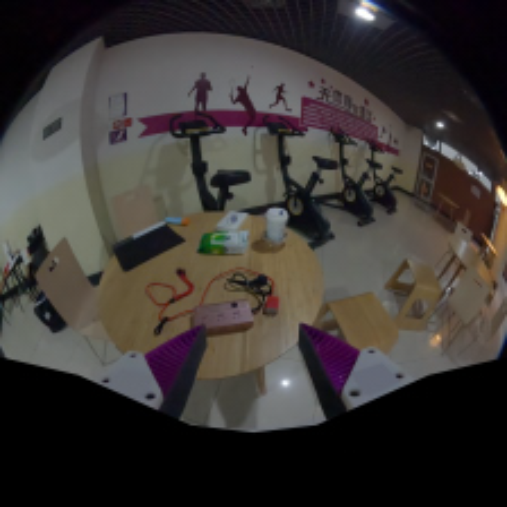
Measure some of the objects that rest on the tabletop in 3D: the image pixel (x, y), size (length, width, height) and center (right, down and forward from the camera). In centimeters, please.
small red box: [272, 302], [4.3, 4.2, 3.1], [5.2, 16.0, 56.9] cm

